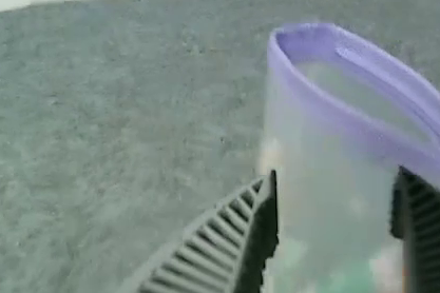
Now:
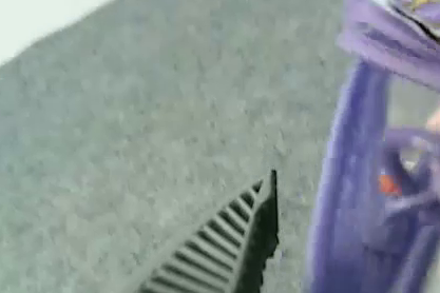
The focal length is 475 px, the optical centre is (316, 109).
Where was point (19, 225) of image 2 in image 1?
out of view
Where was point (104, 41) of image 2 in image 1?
[108, 27]
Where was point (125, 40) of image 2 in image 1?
[128, 34]
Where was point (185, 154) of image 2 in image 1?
[150, 159]
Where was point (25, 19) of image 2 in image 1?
out of view
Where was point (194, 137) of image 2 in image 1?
[164, 146]
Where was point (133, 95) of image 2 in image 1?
[118, 87]
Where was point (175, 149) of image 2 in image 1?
[142, 151]
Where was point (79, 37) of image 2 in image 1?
[85, 15]
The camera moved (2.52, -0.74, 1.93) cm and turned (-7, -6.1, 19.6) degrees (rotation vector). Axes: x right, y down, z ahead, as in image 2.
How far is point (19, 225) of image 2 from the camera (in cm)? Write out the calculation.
In image 1: out of view, so can't triangulate
Depth by eye ≈ 38.1 cm
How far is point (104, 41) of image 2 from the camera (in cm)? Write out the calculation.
In image 1: (108, 27)
Lens distortion: small
Corrected for the turn = (108, 27) rotated by (7, 6.1, -19.6) degrees = (137, 37)
Parallax in x = 137 − 104 = 33 px
Pixels from centre = 137 − 316 = -179 px
Depth = (focal length × move right − pixels from centre × move ahead) / parallax = (475 × 2.52 − (-179) × 1.93) / 33 = (1197 − (-345.47)) / 33 = 1542.47 / 33 = 46.7 cm
